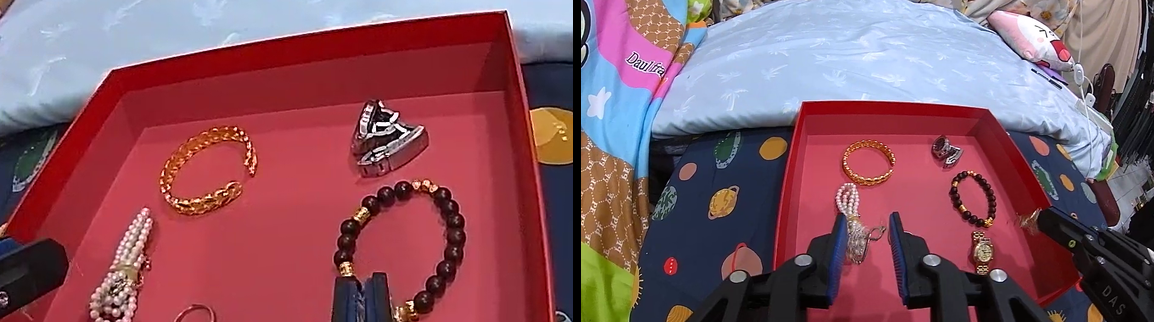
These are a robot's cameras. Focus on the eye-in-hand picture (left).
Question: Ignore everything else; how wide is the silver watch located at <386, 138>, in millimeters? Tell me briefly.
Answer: Width-wise, the silver watch located at <386, 138> comes in at 31 mm.

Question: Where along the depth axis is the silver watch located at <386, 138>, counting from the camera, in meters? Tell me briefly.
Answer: In this image, the depth of the silver watch located at <386, 138> is roughly 0.256 m.

